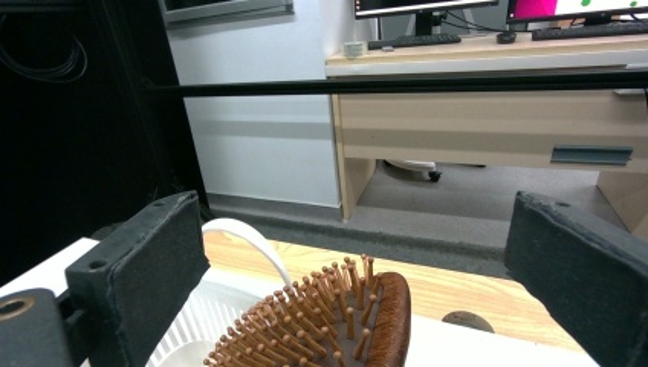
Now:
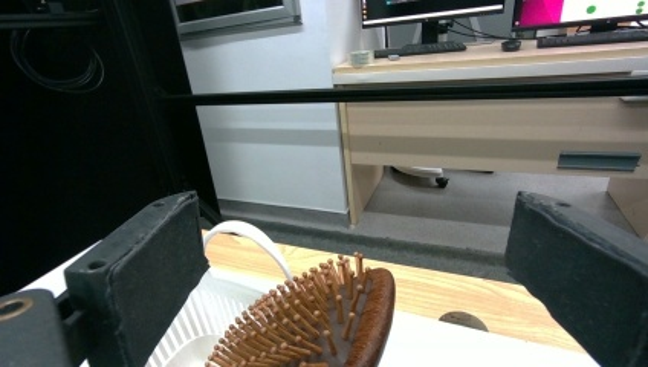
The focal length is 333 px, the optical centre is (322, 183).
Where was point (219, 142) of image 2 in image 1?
[207, 135]
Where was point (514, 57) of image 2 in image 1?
[509, 49]
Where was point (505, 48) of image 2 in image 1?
[499, 40]
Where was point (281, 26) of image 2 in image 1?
[273, 16]
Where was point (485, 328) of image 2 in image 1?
[491, 328]
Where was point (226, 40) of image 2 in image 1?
[216, 29]
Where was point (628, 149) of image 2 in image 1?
[621, 142]
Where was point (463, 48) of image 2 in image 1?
[458, 40]
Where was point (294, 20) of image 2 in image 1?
[286, 9]
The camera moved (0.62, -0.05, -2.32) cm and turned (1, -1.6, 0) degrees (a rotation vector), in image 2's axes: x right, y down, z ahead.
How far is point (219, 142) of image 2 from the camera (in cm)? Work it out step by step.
In image 1: (207, 135)
Lens distortion: small
With the camera's turn undone = (207, 135) rotated by (-1, 1.6, 0) degrees = (218, 141)
Shift in x = 218 - 219 = -1 px, too small to triangulate
Estimated depth ~ 169.4 cm
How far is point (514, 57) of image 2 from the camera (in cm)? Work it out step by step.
In image 1: (509, 49)
Lens distortion: small
With the camera's turn undone = (509, 49) rotated by (-1, 1.6, 0) degrees = (520, 54)
Shift in x = 520 - 514 = 6 px, too small to triangulate
Estimated depth ~ 107.8 cm
